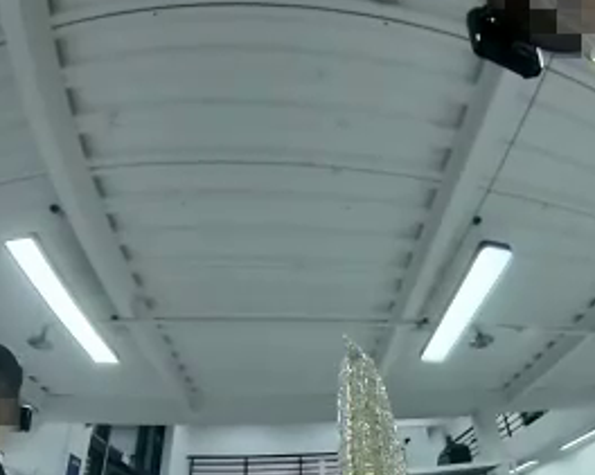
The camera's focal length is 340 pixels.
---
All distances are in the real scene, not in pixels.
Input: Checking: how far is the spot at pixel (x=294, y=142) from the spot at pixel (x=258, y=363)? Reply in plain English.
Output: Somewhere around 7.2 feet.
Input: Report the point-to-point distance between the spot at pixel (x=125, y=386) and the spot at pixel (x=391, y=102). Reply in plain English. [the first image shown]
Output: About 11.9 feet apart.
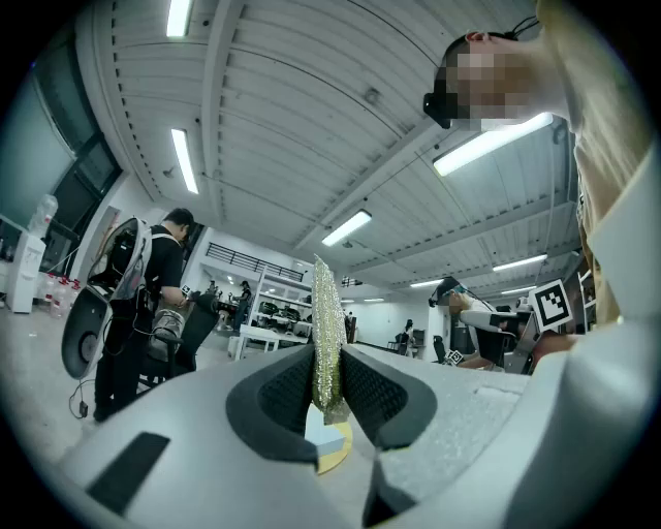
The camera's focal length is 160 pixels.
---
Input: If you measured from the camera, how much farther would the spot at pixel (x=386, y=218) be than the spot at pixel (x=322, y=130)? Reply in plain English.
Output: Around 4.0 feet, I think.
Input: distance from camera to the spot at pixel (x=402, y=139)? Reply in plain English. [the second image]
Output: About 4.2 feet.
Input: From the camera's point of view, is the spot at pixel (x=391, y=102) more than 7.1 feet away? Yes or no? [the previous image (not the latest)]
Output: No.
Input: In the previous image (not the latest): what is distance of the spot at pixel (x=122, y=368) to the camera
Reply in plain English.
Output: 10.5 feet or so.
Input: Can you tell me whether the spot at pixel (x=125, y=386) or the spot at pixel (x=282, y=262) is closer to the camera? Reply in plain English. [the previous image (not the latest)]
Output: That would be the spot at pixel (x=282, y=262).
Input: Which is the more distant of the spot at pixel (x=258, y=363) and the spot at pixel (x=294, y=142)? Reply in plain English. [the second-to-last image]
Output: The spot at pixel (x=258, y=363) is the more distant one.
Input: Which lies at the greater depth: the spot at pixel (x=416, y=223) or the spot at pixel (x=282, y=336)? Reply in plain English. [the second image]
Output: Probably the spot at pixel (x=282, y=336).
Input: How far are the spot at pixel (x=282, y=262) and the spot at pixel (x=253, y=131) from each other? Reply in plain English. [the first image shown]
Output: That's roughly 2.9 feet.
